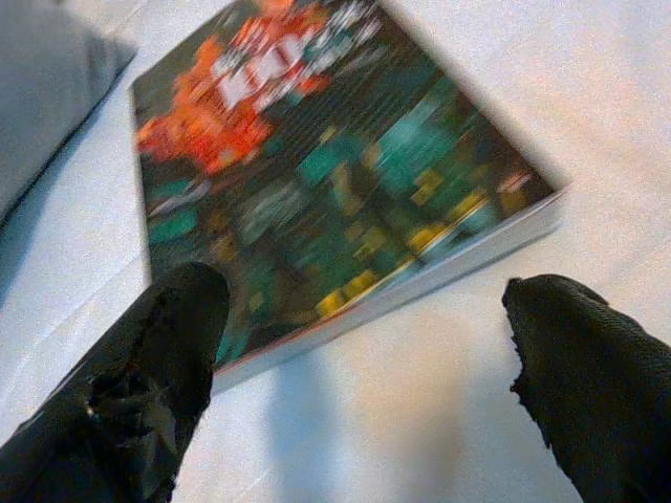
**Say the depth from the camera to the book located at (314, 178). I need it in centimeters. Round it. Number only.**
16

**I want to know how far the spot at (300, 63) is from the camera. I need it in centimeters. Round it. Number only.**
20

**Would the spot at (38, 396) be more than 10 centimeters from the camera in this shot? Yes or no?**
yes

